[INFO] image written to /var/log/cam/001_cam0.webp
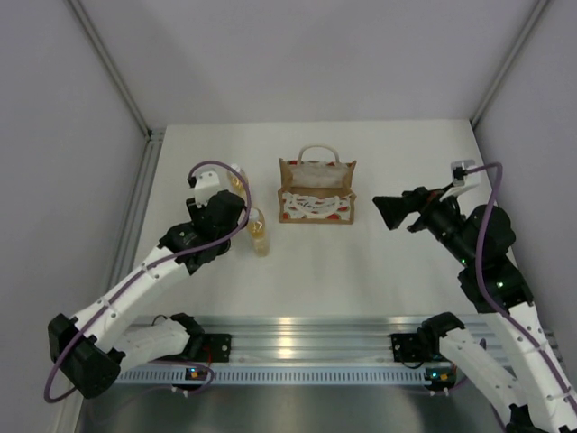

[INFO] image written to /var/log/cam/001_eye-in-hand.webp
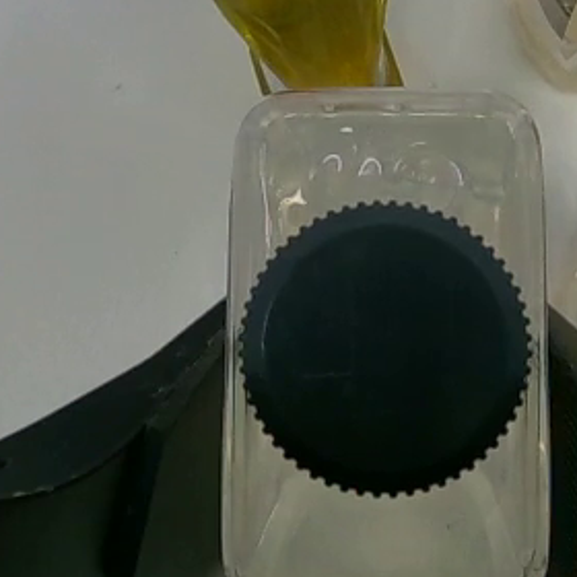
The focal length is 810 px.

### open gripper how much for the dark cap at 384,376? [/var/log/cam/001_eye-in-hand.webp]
3.5 centimeters

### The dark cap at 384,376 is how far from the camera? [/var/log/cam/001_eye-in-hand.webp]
9.8 centimeters

